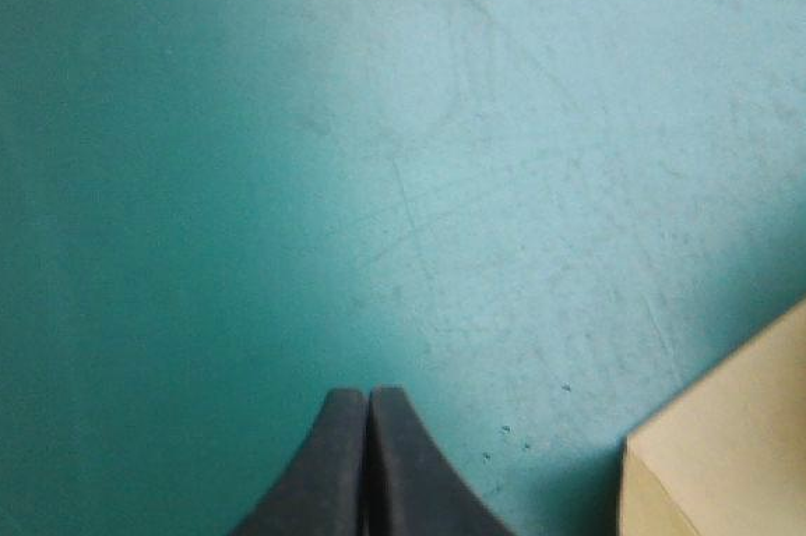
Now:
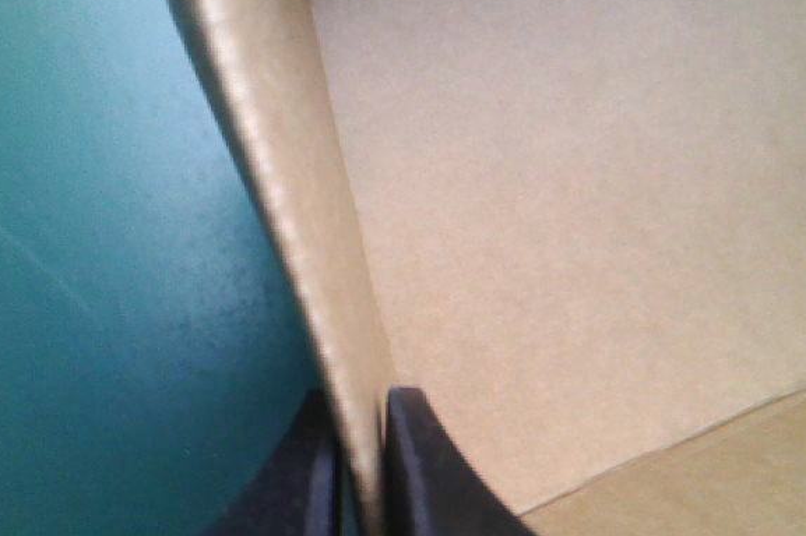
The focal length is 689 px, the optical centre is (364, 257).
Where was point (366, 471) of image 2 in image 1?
moved
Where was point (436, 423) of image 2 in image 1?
on the gripper
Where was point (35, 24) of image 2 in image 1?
out of view
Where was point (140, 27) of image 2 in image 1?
out of view
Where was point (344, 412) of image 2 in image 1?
moved
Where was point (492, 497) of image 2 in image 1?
on the gripper
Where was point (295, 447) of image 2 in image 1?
on the gripper
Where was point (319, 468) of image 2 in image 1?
on the gripper
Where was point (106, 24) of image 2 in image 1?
out of view
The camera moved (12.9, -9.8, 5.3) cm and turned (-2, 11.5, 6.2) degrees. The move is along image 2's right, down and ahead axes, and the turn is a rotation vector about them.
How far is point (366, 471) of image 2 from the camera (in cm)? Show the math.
Same point in image 1: it moved, so can't triangulate
Estimated depth ~ 9.9 cm
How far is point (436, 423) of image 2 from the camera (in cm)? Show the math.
Same point in image 1: it moves with the camera, so can't triangulate
Estimated depth ~ 10.2 cm
